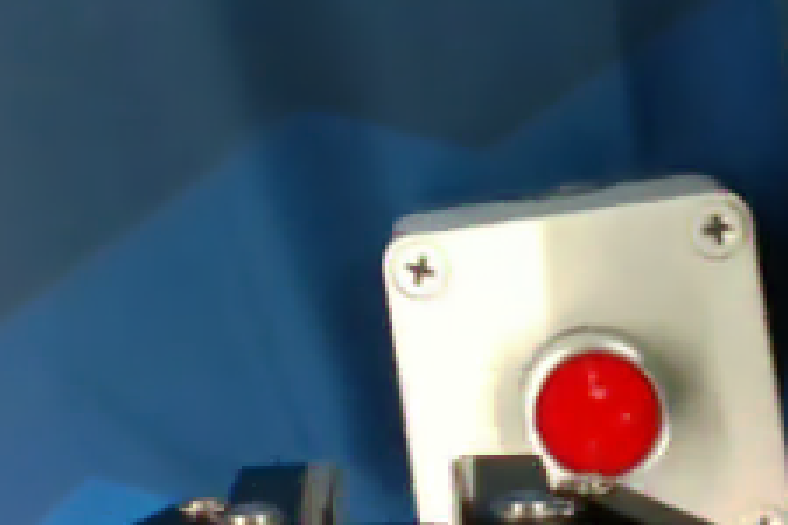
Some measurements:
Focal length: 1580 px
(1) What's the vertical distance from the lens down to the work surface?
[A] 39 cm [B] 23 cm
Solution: A
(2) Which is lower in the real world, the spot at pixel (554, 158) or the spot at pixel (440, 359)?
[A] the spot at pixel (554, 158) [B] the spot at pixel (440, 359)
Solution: A
